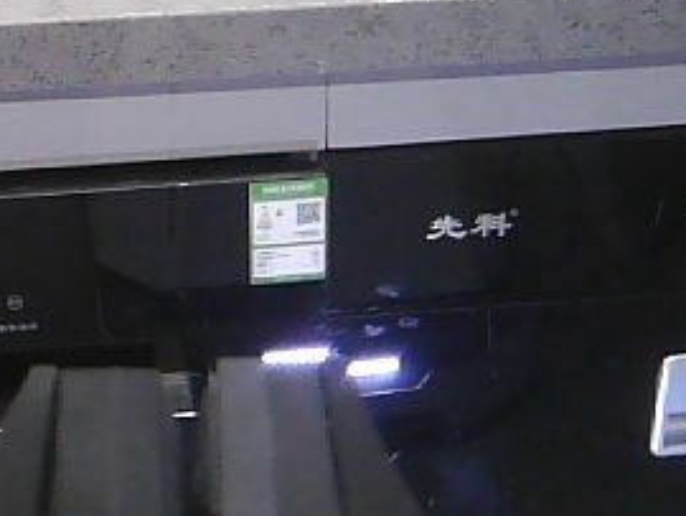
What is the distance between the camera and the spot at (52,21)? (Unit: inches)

The depth is 24.7 inches.

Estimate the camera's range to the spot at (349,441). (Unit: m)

Somewhere near 0.104 metres.

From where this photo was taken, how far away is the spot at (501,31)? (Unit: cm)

It's 67.9 centimetres away.

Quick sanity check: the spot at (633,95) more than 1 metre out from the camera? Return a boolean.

false

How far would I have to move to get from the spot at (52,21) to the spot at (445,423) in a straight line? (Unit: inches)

13.9 inches

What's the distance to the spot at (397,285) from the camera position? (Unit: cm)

About 75.1 centimetres from the camera.

